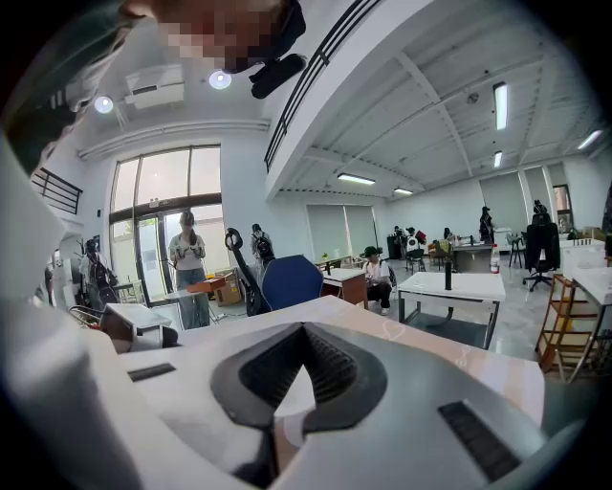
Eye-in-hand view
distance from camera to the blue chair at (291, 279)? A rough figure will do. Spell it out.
three feet
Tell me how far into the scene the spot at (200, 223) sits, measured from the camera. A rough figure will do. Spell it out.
eleven feet
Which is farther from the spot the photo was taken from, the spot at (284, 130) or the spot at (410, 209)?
the spot at (410, 209)
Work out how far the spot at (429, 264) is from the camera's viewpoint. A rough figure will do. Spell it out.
eleven feet
